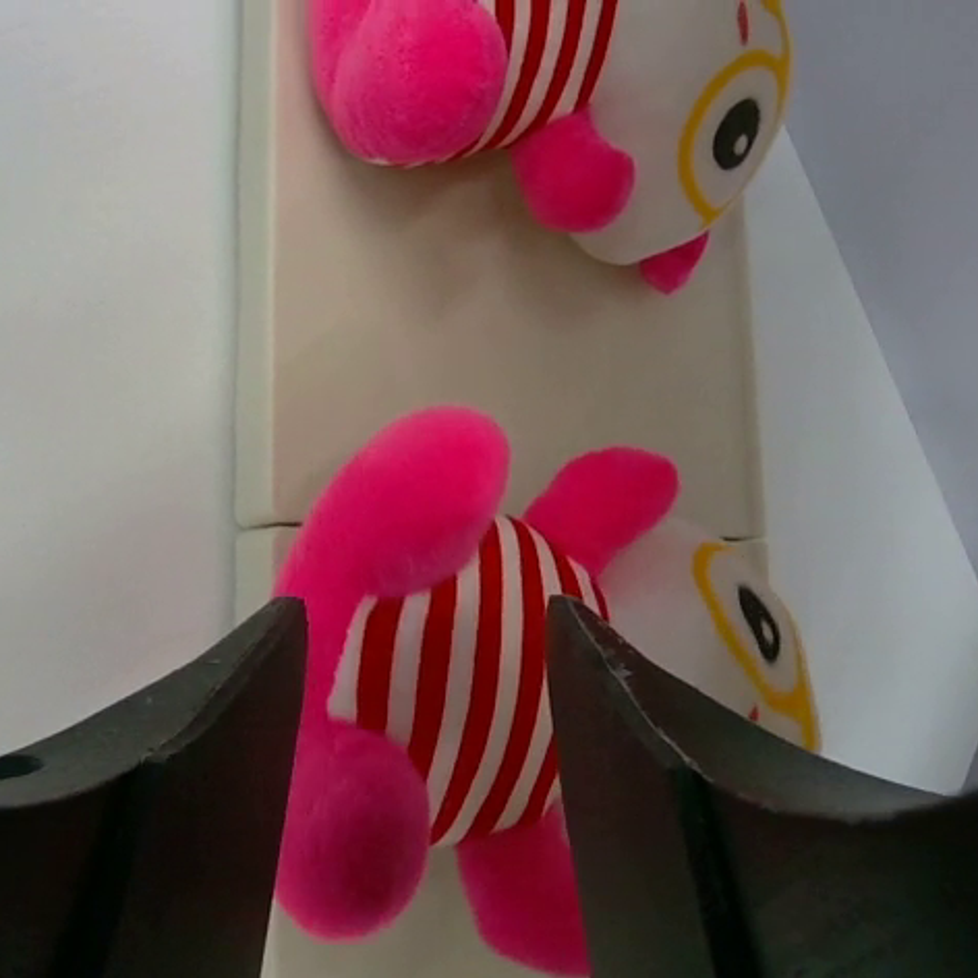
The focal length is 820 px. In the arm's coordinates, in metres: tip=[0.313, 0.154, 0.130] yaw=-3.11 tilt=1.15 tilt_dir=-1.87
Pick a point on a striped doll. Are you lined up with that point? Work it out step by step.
Striped doll: at (637, 112)
Going straight down, the gripper lands at: (332, 618)
Offset right in the image ≈ 0.096 m
Offset up in the image ≈ 0.159 m
Image right, in the arm's axes = (cos(yaw), sin(yaw)) = (cos(-3.11), sin(-3.11)) = (-1.000, -0.032)
Image up, in the arm's axes = (-sin(yaw), cos(yaw)) = (0.032, -1.000)
Move = offset right · image right + offset up · image up = 0.096 · (-1.000, -0.032) + 0.159 · (0.032, -1.000) = (-0.091, -0.162) m
Target = tip + move = (0.313, 0.154) + (-0.091, -0.162) = (0.222, -0.008) m
Length of the move = √((-0.091)² + (-0.162)²) = 0.186 m
Lined up (within 0.02 m)? 0.186 ≥ 0.02, so no
